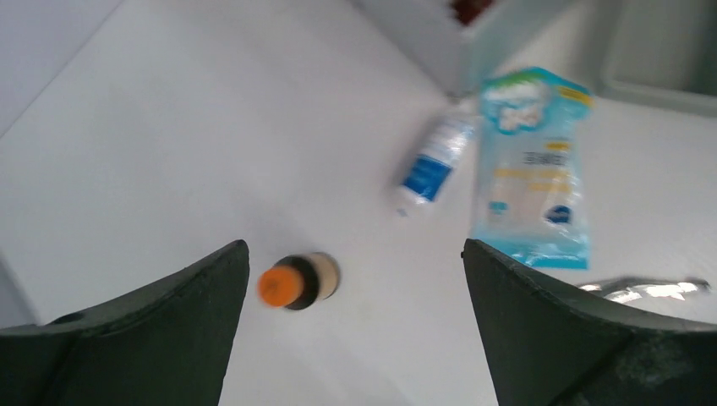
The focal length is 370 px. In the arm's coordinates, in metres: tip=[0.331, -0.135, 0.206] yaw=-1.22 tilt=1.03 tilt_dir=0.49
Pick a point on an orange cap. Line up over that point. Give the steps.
Orange cap: at (280, 286)
Going straight down, the gripper lands at: (407, 251)
Error right in the image ≈ -0.080 m
Error up in the image ≈ -0.025 m
Image right, in the arm's axes = (cos(yaw), sin(yaw)) = (cos(-1.22), sin(-1.22)) = (0.344, -0.939)
Image up, in the arm's axes = (-sin(yaw), cos(yaw)) = (0.939, 0.344)
Move = error right × image right + error up × image up = -0.080 × (0.344, -0.939) + (-0.025) × (0.939, 0.344) = (-0.051, 0.067) m
New position = tip + move = (0.331, -0.135) + (-0.051, 0.067) = (0.280, -0.068) m
Length of the move = √((-0.051)² + 0.067²) = 0.084 m
Lined up before the move (within 0.02 m)? 0.084 ≥ 0.02, so no
